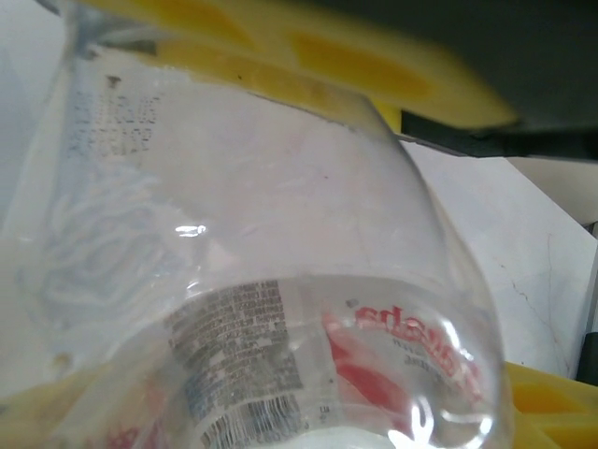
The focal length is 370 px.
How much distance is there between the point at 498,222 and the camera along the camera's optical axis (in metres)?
0.451

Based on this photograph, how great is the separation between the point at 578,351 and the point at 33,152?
572mm

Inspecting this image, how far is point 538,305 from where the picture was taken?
1.340ft

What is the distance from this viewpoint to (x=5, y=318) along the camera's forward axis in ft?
0.787

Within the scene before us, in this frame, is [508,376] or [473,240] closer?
[508,376]

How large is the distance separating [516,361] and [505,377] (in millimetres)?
356

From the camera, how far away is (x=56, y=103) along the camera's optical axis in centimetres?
31.5

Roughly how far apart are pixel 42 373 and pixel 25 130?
0.190m

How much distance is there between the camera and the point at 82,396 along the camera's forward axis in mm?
77

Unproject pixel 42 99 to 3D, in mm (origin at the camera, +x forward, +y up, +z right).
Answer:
(310, 106, -219)

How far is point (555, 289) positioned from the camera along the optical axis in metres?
0.431

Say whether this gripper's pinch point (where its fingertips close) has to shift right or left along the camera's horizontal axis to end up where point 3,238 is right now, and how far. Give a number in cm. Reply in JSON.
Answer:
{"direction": "left", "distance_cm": 21.6}

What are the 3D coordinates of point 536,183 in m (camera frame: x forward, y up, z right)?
(0.562, 0.062, 0.366)

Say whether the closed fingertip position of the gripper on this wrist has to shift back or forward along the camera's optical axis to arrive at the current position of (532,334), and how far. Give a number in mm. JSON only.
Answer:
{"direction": "forward", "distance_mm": 291}

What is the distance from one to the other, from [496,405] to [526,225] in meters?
0.484

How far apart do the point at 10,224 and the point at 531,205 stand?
0.573 metres

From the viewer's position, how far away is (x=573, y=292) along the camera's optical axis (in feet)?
1.448

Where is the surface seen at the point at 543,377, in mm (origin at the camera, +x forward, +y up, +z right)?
(69, -29, 46)

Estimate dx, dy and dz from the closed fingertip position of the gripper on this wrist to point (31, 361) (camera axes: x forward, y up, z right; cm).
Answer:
(14.0, -5.3, -17.4)

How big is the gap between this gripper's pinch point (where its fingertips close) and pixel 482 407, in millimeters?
43

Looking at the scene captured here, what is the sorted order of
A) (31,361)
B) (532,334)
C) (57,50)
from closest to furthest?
(31,361) → (57,50) → (532,334)

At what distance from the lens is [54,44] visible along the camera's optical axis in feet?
1.109

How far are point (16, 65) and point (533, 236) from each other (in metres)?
0.583

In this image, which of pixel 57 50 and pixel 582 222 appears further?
pixel 582 222

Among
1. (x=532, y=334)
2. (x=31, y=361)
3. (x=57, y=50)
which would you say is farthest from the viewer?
(x=532, y=334)

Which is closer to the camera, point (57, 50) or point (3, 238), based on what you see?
point (3, 238)

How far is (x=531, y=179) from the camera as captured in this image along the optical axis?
56.0 centimetres
